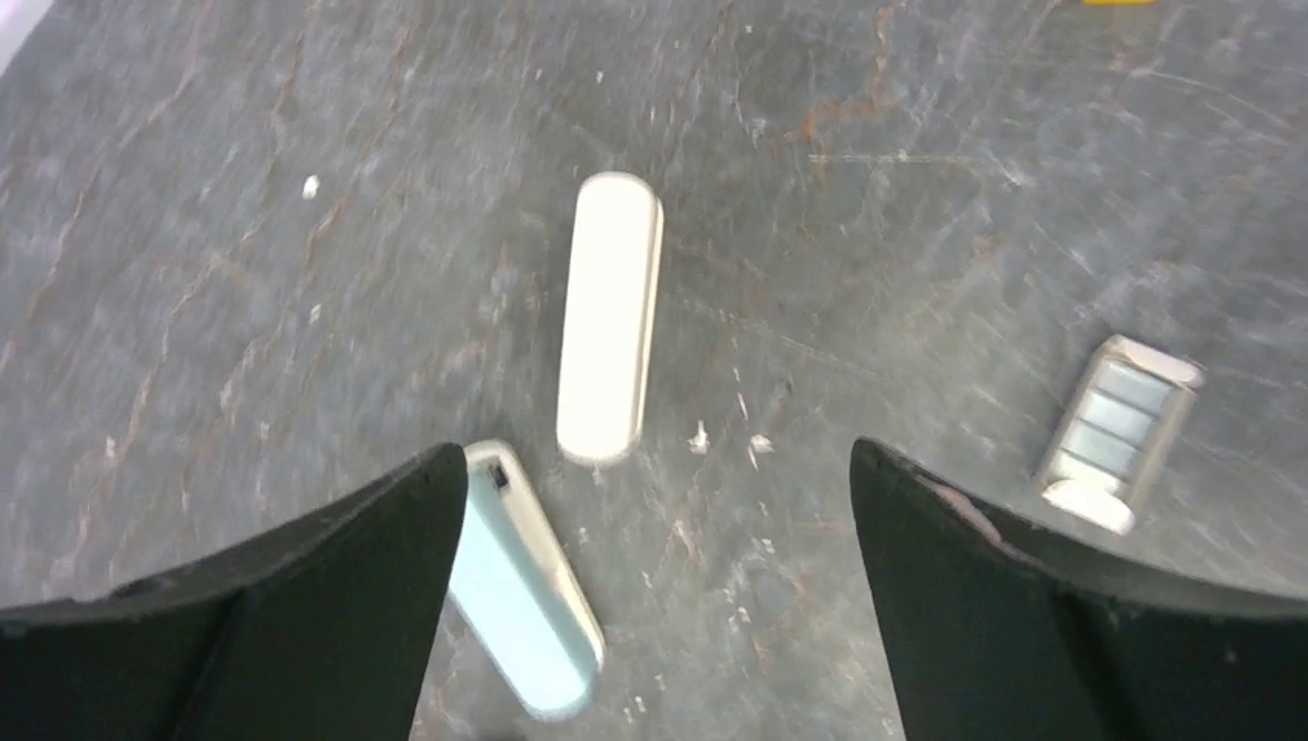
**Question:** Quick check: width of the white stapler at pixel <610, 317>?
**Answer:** approximately 3.2 cm

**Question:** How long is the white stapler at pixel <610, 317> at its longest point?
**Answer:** approximately 10.5 cm

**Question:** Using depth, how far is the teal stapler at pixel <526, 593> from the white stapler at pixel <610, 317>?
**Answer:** approximately 10.4 cm

